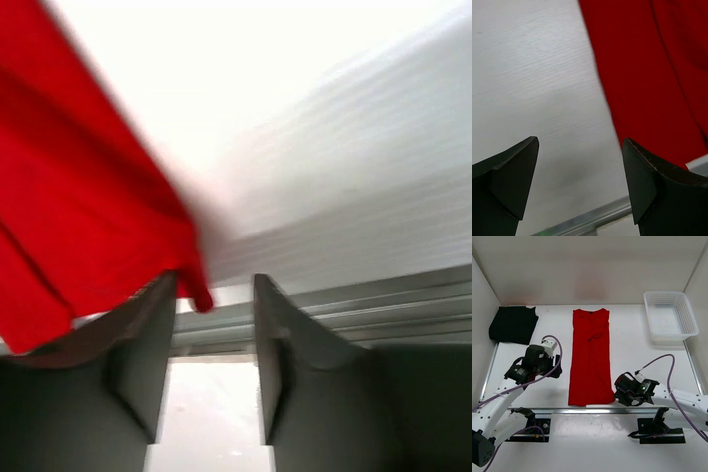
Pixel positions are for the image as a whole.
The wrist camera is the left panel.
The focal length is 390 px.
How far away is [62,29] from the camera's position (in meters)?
0.138

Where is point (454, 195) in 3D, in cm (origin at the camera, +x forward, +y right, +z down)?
(12.1, 6.8, -1.2)

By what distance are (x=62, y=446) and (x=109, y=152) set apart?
0.123 metres

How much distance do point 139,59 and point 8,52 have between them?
0.060 meters

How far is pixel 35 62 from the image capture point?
0.489 feet

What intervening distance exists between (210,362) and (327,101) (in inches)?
6.67

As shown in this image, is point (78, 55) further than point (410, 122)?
Yes

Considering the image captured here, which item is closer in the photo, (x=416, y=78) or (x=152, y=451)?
(x=416, y=78)

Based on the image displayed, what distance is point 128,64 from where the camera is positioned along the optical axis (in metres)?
0.135

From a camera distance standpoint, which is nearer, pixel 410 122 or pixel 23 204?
pixel 410 122

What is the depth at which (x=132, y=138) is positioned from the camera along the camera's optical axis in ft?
0.503

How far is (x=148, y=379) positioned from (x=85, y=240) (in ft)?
0.359

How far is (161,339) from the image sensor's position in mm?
131

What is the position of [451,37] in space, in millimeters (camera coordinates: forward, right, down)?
(98, 55, -50)

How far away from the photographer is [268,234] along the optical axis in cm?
15.8

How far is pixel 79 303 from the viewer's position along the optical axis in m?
0.240

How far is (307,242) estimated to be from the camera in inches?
6.01
